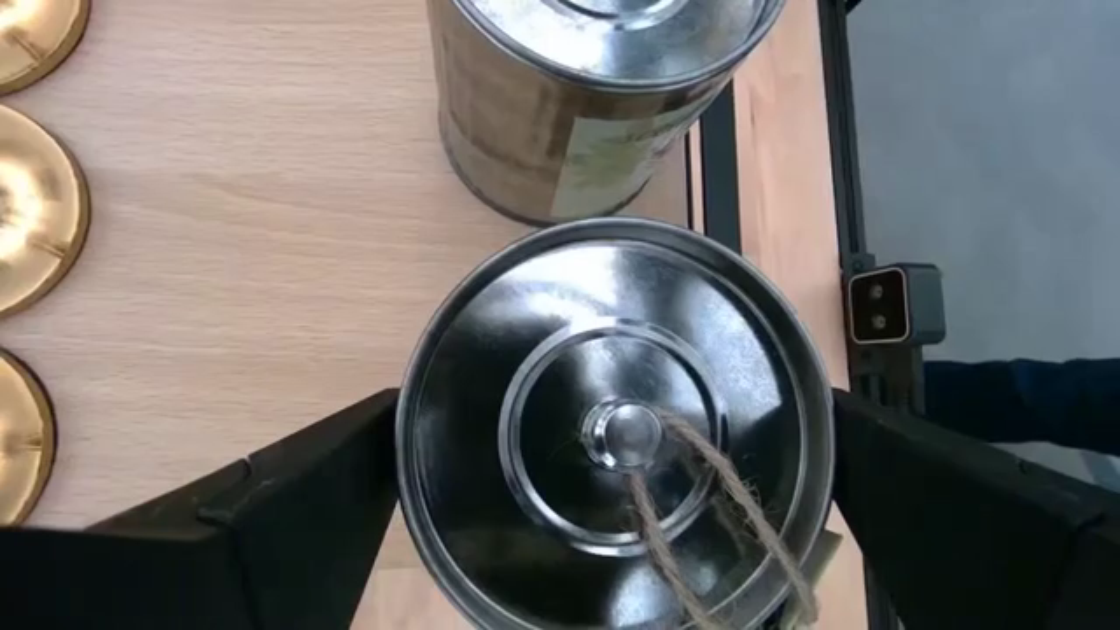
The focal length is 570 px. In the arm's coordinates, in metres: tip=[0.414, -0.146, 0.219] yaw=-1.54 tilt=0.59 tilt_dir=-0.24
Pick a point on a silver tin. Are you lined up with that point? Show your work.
Silver tin: at (616, 324)
Going straight down, the gripper lands at: (617, 419)
Offset right in the picture ≈ -0.005 m
Offset up in the picture ≈ 0.014 m
Picture right, in the arm's axes = (cos(yaw), sin(yaw)) = (cos(-1.54), sin(-1.54)) = (0.031, -1.000)
Picture up, in the arm's axes = (-sin(yaw), cos(yaw)) = (1.000, 0.031)
Move = offset right × picture right + offset up × picture up = -0.005 × (0.031, -1.000) + 0.014 × (1.000, 0.031) = (0.014, 0.005) m
Goal = tip + move = (0.414, -0.146) + (0.014, 0.005) = (0.428, -0.141) m
Distance to move = √(0.014² + 0.005²) = 0.015 m
Lined up (within 0.02 m)? 0.015 < 0.02, so yes
